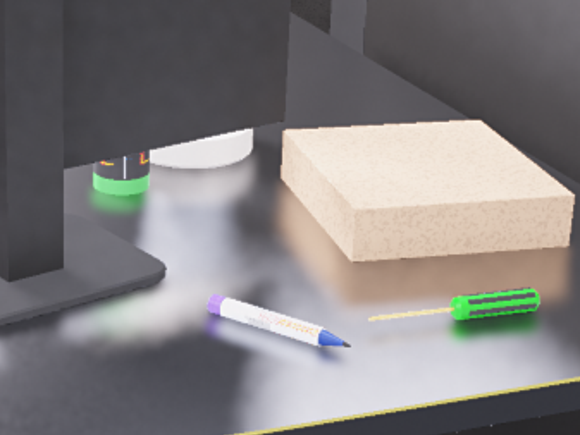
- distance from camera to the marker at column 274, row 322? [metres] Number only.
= 1.36
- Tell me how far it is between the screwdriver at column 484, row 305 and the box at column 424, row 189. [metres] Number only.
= 0.18
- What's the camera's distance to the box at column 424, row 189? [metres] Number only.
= 1.55
